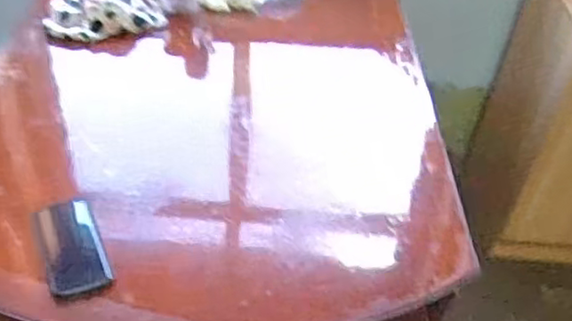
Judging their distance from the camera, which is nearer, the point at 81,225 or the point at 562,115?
the point at 81,225

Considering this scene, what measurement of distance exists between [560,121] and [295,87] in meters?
0.633

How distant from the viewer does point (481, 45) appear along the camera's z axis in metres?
1.944

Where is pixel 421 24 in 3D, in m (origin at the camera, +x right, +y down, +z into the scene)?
(0.408, -0.413, 2.038)

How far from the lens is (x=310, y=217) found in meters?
0.962

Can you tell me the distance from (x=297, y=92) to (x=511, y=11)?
80.8 centimetres

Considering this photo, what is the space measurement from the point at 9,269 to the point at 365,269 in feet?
1.618

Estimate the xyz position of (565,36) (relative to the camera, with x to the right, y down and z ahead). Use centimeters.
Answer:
(61.0, -27.0, 148.9)

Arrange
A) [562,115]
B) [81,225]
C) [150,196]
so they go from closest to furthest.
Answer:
[81,225], [150,196], [562,115]

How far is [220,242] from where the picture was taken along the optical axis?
35.87 inches

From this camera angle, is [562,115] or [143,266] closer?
[143,266]

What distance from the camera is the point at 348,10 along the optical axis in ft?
4.793

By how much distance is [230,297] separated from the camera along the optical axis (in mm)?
842

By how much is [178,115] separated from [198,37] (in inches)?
19.04

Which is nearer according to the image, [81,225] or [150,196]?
[81,225]

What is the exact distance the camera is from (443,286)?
88.0 cm

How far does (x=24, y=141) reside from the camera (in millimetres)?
1073

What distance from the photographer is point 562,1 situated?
1560 mm

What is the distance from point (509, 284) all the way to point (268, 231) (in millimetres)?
1112

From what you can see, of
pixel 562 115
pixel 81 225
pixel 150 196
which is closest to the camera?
pixel 81 225

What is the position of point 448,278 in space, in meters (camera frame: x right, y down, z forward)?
(0.217, 0.161, 0.888)

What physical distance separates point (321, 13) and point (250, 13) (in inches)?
6.41

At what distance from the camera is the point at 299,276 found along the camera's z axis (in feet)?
2.893
